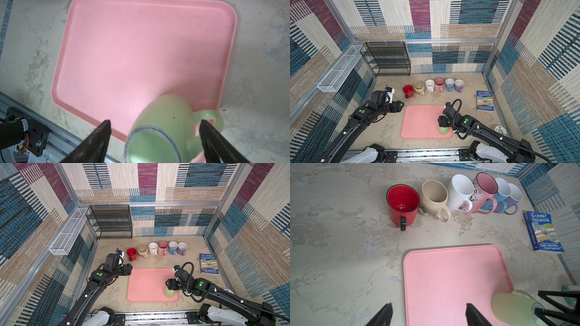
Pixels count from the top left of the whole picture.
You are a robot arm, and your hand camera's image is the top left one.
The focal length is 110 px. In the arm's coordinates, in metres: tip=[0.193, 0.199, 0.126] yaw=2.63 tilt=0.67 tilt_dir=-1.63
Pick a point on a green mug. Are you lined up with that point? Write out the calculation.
Green mug: pixel (163, 121)
Going straight down, the gripper lands at: (156, 125)
Gap right in the image ≈ 0.004 m
Gap up in the image ≈ 0.001 m
Image right, in the arm's axes = (cos(yaw), sin(yaw)) = (cos(2.63), sin(2.63)) = (-0.872, 0.490)
Image up, in the arm's axes = (-sin(yaw), cos(yaw)) = (-0.490, -0.872)
Move = gap right × image right + gap up × image up = 0.004 × (-0.872, 0.490) + 0.001 × (-0.490, -0.872) = (-0.004, 0.001) m
Goal = tip + move = (0.193, 0.199) + (-0.004, 0.001) = (0.189, 0.200) m
Length of the move = √((-0.004)² + 0.001²) = 0.004 m
Lined up (within 0.02 m)? 0.004 < 0.02, so yes
